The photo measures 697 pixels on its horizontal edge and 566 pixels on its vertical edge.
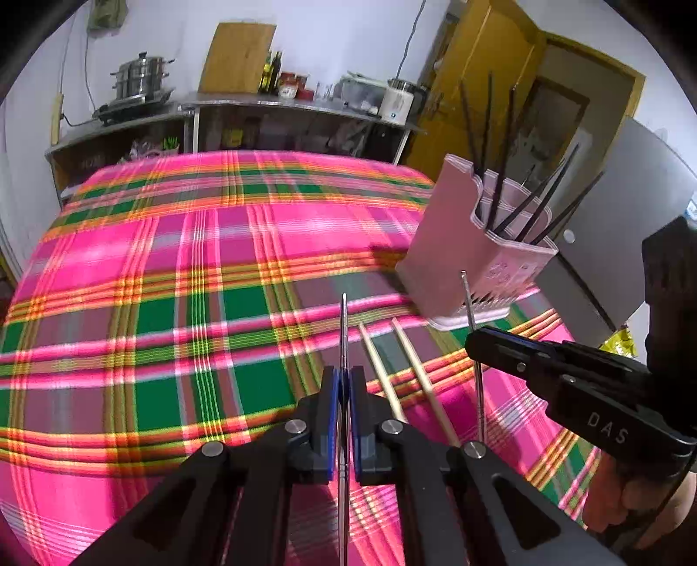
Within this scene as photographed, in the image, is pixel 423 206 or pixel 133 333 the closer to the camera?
pixel 133 333

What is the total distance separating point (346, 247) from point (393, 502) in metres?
0.25

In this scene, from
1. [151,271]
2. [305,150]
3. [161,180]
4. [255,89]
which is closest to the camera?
[151,271]

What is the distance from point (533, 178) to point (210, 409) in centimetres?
439.4

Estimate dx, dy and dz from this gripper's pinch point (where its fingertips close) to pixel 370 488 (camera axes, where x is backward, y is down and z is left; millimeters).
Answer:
(-14, 85, -17)

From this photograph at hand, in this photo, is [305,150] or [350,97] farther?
[305,150]

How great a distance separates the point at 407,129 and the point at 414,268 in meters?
1.22

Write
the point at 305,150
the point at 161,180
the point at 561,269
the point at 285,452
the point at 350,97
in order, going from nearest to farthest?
the point at 285,452 → the point at 161,180 → the point at 561,269 → the point at 350,97 → the point at 305,150

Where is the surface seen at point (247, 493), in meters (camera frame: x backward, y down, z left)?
(-0.049, 0.045, 0.024)

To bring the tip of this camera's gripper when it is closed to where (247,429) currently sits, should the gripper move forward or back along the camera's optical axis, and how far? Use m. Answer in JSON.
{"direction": "forward", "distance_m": 0.020}

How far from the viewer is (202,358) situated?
0.17 metres

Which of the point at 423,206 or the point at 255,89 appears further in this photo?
the point at 255,89

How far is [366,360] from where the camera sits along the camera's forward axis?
209 millimetres

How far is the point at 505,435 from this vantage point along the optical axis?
19.0 cm

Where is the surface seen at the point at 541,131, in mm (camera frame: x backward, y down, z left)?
(-2270, -2320, -2626)

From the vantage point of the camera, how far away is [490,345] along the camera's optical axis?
13.2 cm

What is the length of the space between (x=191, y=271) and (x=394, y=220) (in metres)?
0.28

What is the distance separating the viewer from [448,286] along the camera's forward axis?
0.759 ft

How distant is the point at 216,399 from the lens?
157mm

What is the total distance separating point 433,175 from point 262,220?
5.193 feet

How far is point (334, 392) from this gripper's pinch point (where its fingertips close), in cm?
3.2

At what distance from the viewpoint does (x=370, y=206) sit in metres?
0.38

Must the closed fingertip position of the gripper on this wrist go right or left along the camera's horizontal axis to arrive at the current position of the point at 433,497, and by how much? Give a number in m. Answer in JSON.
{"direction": "right", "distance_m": 0.021}

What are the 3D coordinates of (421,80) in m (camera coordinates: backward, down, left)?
(-1.260, -1.488, -0.502)

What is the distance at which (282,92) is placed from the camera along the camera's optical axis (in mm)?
1025

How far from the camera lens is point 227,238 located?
0.26 meters

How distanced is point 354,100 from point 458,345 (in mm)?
1450
